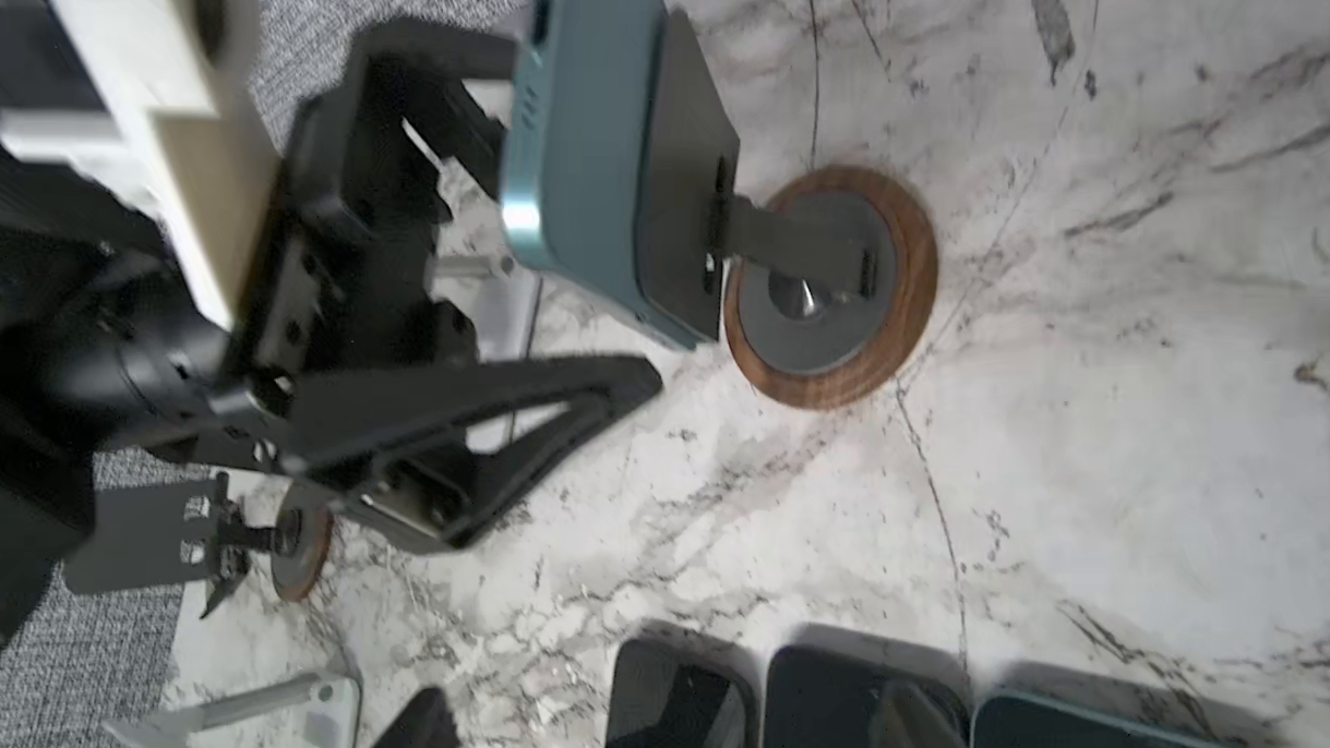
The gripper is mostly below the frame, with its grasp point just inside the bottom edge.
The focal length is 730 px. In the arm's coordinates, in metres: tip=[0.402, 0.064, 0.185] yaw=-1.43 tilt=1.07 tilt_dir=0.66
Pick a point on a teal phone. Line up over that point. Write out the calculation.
Teal phone: pixel (596, 5)
Going straight down, the gripper lands at: (1047, 681)
Gap right in the image ≈ -0.003 m
Gap up in the image ≈ 0.108 m
Image right, in the arm's axes = (cos(yaw), sin(yaw)) = (cos(-1.43), sin(-1.43)) = (0.140, -0.990)
Image up, in the arm's axes = (-sin(yaw), cos(yaw)) = (0.990, 0.140)
Move = gap right × image right + gap up × image up = -0.003 × (0.140, -0.990) + 0.108 × (0.990, 0.140) = (0.106, 0.018) m
Target = tip + move = (0.402, 0.064) + (0.106, 0.018) = (0.508, 0.082) m
Distance to move = √(0.106² + 0.018²) = 0.108 m
Lined up already (within 0.02 m)? 0.108 ≥ 0.02, so no
